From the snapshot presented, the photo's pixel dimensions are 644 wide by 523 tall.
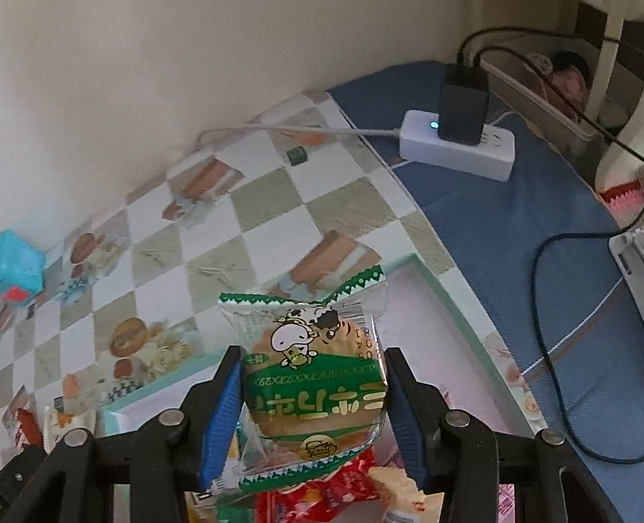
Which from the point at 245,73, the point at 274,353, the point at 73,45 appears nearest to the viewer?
the point at 274,353

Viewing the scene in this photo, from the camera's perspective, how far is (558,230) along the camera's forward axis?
0.822 ft

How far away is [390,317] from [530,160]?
0.23 metres

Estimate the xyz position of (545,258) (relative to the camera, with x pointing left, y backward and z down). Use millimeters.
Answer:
(-193, -242, -4)

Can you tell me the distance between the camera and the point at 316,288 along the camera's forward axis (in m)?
0.27

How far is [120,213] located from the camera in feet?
1.21

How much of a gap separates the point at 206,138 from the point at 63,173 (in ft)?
0.64

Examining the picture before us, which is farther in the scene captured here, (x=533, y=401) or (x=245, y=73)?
(x=245, y=73)

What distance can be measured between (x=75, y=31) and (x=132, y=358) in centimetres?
34.2

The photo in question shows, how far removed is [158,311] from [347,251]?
187 millimetres

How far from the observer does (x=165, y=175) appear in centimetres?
37.5

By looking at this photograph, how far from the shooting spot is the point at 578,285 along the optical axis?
224 millimetres

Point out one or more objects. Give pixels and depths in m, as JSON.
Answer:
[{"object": "power strip", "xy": [455, 149], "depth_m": 0.283}]

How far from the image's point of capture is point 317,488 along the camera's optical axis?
0.539ft

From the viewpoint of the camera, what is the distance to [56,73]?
0.23m

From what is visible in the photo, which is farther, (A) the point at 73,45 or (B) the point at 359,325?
(A) the point at 73,45

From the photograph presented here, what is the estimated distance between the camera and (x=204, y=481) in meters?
0.06

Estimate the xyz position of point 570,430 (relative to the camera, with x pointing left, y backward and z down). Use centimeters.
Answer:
(-18.5, -17.3, 12.3)
